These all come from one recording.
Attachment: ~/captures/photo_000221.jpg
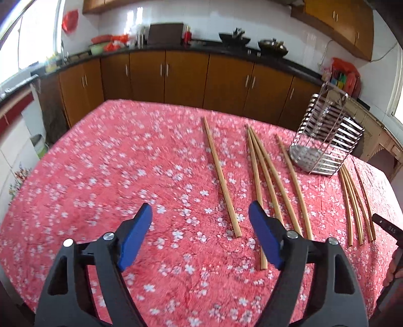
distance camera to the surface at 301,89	1.07 m
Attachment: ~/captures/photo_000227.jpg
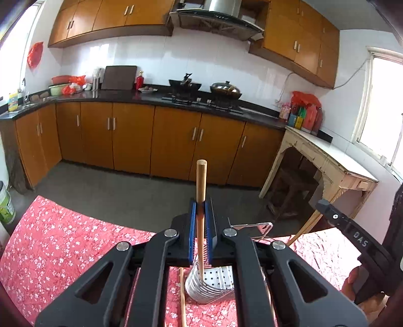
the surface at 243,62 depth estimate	1.44 m
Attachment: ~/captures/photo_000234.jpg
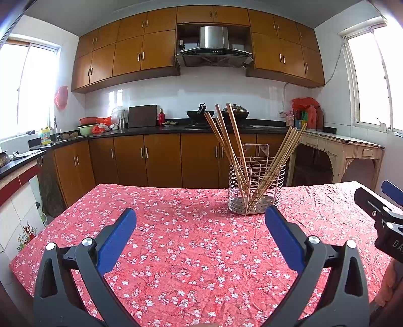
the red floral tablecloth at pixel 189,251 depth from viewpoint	0.25 m
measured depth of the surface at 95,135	1.53 m
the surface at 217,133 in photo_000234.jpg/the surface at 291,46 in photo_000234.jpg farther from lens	the surface at 291,46 in photo_000234.jpg
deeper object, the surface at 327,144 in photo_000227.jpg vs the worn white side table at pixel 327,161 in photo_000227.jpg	the surface at 327,144 in photo_000227.jpg
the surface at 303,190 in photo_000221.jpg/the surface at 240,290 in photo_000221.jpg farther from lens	the surface at 303,190 in photo_000221.jpg
